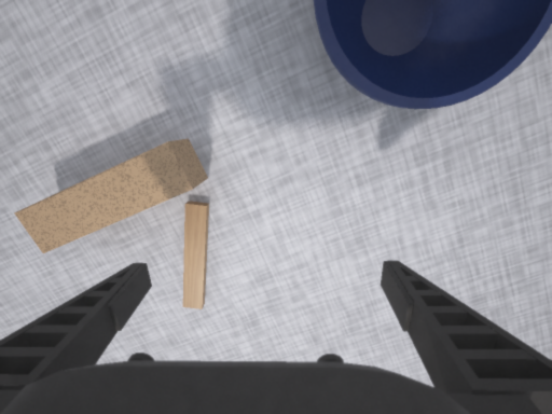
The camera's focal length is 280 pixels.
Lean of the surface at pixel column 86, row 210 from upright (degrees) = 90°
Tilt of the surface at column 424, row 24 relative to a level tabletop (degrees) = 1°
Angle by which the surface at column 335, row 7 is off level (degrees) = 54°
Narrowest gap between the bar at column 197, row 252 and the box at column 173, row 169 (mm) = 8 mm
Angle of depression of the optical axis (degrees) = 74°
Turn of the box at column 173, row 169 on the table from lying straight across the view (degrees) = 23°
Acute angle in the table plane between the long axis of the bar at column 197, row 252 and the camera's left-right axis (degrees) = 84°
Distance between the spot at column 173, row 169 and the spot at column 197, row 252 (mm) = 61 mm
